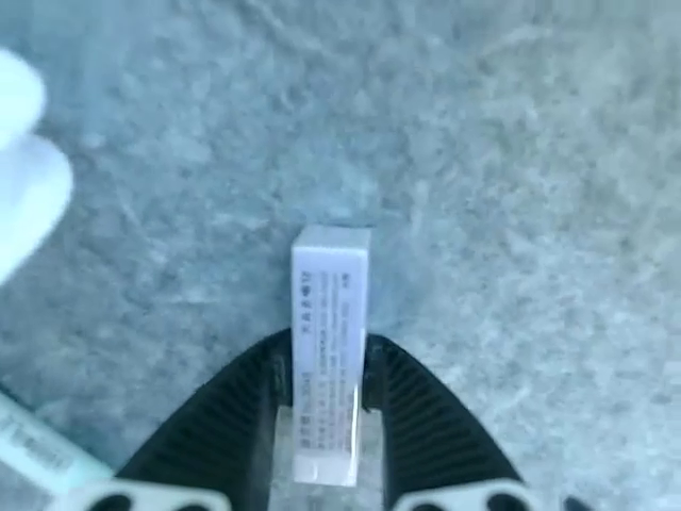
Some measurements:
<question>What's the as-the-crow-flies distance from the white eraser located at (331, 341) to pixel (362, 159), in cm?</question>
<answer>4.0</answer>
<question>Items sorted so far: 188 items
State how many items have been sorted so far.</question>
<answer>So far, 188 items have been sorted.</answer>
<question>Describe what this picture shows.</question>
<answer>A gripper with black ribbed fingers is around a small, pale rectangular block with printed text on a mottled grey surface, with a white rounded object and a pale teal item partly visible at the left.</answer>
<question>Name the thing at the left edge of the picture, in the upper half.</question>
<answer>A white, rounded, blurry object</answer>
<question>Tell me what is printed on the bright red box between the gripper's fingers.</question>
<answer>The box between the fingers is white or pale lavender rather than red, and it has small lines of dark text that are too blurry to read.</answer>
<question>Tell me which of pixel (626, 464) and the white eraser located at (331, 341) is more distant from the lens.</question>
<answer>pixel (626, 464)</answer>
